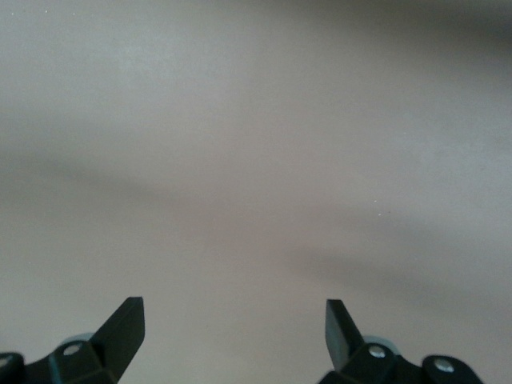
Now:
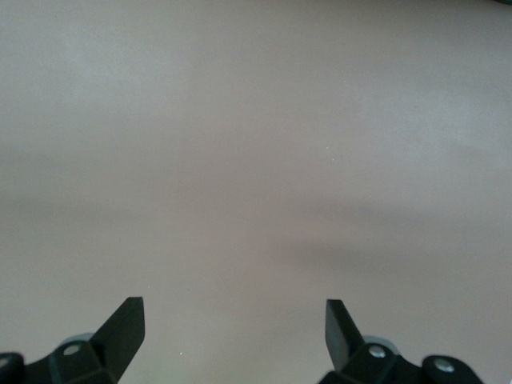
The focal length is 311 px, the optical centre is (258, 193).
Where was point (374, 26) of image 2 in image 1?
[447, 77]
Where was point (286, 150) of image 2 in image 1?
[330, 198]
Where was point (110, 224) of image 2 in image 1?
[138, 249]
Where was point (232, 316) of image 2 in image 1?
[249, 361]
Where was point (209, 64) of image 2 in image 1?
[260, 100]
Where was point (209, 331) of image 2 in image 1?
[223, 372]
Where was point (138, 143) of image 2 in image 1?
[176, 172]
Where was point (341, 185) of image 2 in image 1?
[385, 243]
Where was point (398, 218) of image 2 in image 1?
[445, 287]
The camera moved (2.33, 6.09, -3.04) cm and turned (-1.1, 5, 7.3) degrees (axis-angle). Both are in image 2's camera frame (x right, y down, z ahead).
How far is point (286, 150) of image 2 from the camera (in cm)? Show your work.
Same point in image 1: (330, 198)
Lens distortion: small
Corrected for the turn = (330, 198) rotated by (1.1, -5, -7.3) degrees = (302, 185)
Disparity in y = 185 − 150 = 35 px
Pixels from centre = 185 − 193 = -8 px
Depth = (focal length × move down − pixels from centre × move ahead) ÷ disparity = (311 × 6.09 − (-8) × (-3.04)) ÷ 35 = (1893.99 − 24.32) ÷ 35 = 1869.67 ÷ 35 = 53.4 cm
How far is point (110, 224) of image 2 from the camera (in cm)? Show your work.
Same point in image 1: (138, 249)
Lens distortion: small
Corrected for the turn = (138, 249) rotated by (1.1, -5, -7.3) degrees = (114, 262)
Disparity in y = 262 − 224 = 38 px
Pixels from centre = 262 − 193 = 69 px
Depth = (focal length × move down − pixels from centre × move ahead) ÷ disparity = (311 × 6.09 − 69 × (-3.04)) ÷ 38 = (1893.99 − (-209.76)) ÷ 38 = 2103.75 ÷ 38 = 55.4 cm
